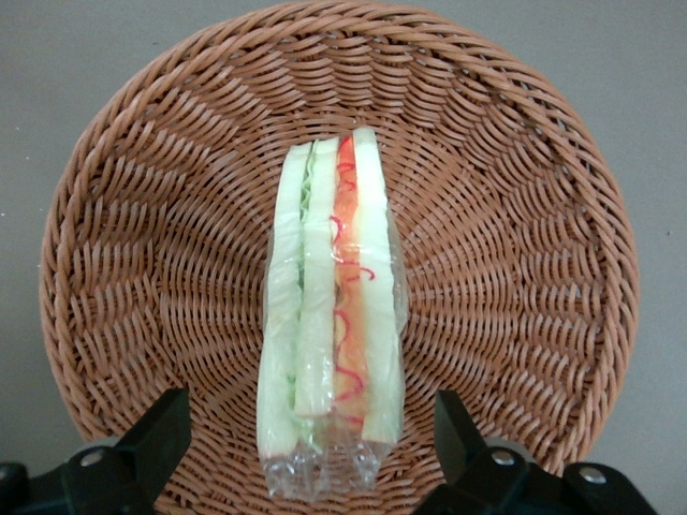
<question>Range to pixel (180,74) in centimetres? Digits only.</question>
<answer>18.8</answer>
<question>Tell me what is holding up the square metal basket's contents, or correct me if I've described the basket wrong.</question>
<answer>The basket is round and woven from brown wicker-like strands, not square and metal.</answer>
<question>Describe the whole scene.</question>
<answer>A wrapped item with white layers, a green filling and a reddish-orange filling lies in a round, brown woven basket. The basket sits on a plain grey surface. Two black gripper fingers reach in from the bottom corners of the view.</answer>
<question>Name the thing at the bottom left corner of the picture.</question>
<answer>A black gripper finger</answer>
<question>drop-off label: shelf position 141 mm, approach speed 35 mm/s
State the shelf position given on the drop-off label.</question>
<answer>141 mm</answer>
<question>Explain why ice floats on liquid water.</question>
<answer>Ice is less dense than liquid water because its molecules are spaced farther apart in a crystal structure.</answer>
